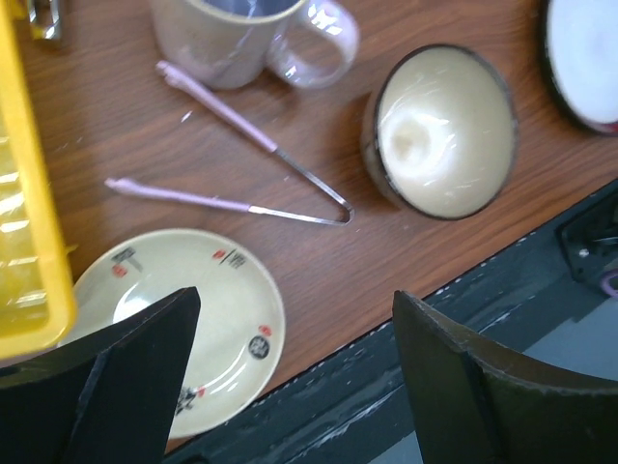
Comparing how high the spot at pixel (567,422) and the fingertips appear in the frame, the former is lower.
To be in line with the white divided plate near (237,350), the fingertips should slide 5.3cm to the left.
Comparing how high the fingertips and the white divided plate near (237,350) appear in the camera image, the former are higher.
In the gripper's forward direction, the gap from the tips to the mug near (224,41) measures 12.9cm.
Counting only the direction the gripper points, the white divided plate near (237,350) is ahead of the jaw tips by 4.8cm.
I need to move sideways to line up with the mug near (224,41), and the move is 3.9cm to the left.
